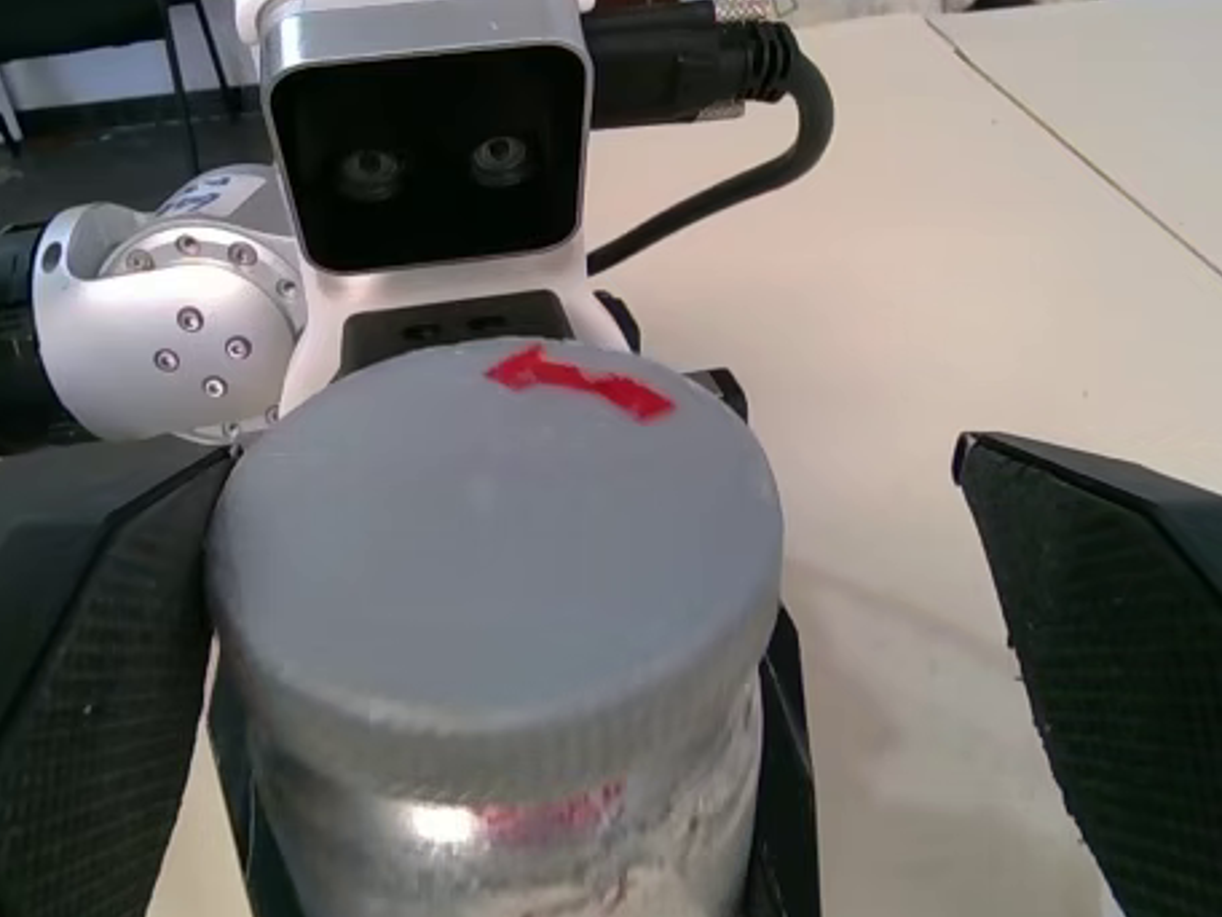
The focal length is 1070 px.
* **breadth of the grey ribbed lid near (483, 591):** 2 inches.
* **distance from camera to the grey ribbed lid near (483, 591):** 3 inches.
